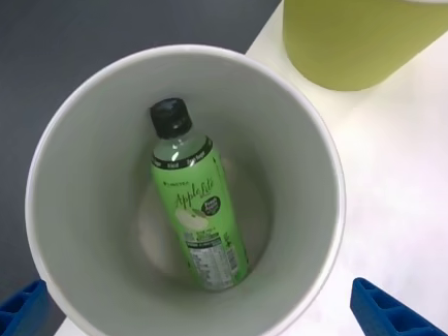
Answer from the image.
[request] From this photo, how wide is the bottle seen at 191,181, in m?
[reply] ~0.059 m.
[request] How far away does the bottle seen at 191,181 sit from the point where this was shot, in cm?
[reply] ~33.9 cm.
